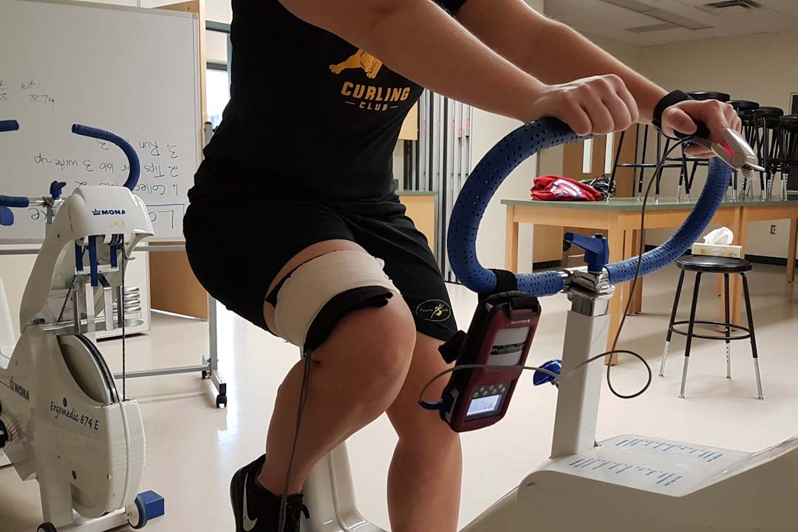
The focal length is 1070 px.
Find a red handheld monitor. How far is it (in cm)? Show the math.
Pixel: (491, 348)
Edge pixels: (459, 431), (520, 292)
Span in pixels = sqrt((520 - 459)**2 + (431 - 292)**2) = 152 px
Actual span ~ 19.3 cm
Depth = focal length * actual span / span in pixels = 1070 * 19.3 / 152 = 135.9 cm
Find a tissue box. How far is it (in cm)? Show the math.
Pixel: (717, 250)
Edge pixels: (691, 249), (742, 252)
Span in pixels = sqrt((742 - 691)**2 + (252 - 249)**2) = 51 px
Actual span ~ 21.3 cm
Depth = focal length * actual span / span in pixels = 1070 * 21.3 / 51 = 446.9 cm
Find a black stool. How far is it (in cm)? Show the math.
Pixel: (700, 270)
Edge pixels: (710, 257), (728, 378)
Span in pixels = sqrt((728 - 710)**2 + (378 - 257)**2) = 122 px
Actual span ~ 46.7 cm
Depth = focal length * actual span / span in pixels = 1070 * 46.7 / 122 = 409.6 cm
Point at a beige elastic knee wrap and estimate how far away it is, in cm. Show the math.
Pixel: (322, 289)
Edge pixels: (275, 321), (373, 257)
Span in pixels = sqrt((373 - 275)**2 + (321 - 257)**2) = 117 px
Actual span ~ 17.0 cm
Depth = focal length * actual span / span in pixels = 1070 * 17.0 / 117 = 155.5 cm
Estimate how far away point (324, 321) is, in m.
1.499
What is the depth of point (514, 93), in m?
1.297
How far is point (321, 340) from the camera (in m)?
1.522
